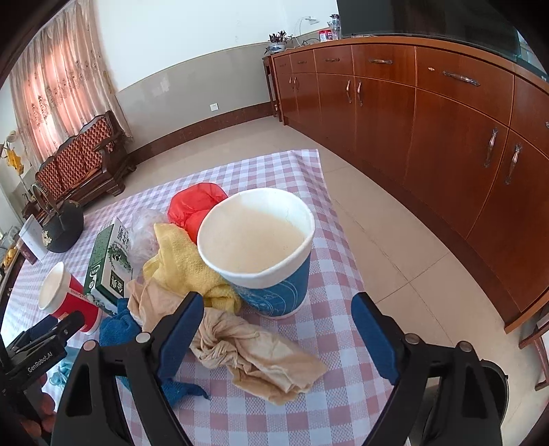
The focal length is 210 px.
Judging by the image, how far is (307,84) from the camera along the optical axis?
3.874 feet

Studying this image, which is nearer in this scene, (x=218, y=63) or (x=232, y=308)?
(x=232, y=308)

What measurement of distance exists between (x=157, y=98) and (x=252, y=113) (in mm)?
1161

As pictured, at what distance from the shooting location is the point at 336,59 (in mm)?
786

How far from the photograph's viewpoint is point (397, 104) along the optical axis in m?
0.620

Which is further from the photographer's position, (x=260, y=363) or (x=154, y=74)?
(x=154, y=74)

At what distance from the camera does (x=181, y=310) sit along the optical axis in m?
0.086

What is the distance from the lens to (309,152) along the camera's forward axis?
380mm

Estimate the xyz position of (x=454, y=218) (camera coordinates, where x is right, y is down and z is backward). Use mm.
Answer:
(664, -69, -580)

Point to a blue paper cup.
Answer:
(261, 254)

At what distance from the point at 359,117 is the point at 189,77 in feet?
6.370

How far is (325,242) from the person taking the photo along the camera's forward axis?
0.214 m

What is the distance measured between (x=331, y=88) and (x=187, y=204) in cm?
119.1

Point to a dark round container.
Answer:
(494,381)

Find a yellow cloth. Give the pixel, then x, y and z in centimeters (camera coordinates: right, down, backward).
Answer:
(182, 268), at (-7.5, 2.5, -15.4)

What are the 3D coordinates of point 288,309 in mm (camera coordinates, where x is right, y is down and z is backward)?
(9, 54, -149)

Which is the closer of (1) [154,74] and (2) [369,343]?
(2) [369,343]

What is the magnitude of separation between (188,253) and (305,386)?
132mm

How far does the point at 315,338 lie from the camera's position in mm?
146

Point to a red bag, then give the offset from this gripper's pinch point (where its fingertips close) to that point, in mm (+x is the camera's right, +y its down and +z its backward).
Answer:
(196, 206), offset (-87, -68, -82)

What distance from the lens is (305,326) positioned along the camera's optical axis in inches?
6.09

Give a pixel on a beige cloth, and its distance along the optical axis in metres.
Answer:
(254, 353), 0.117 metres
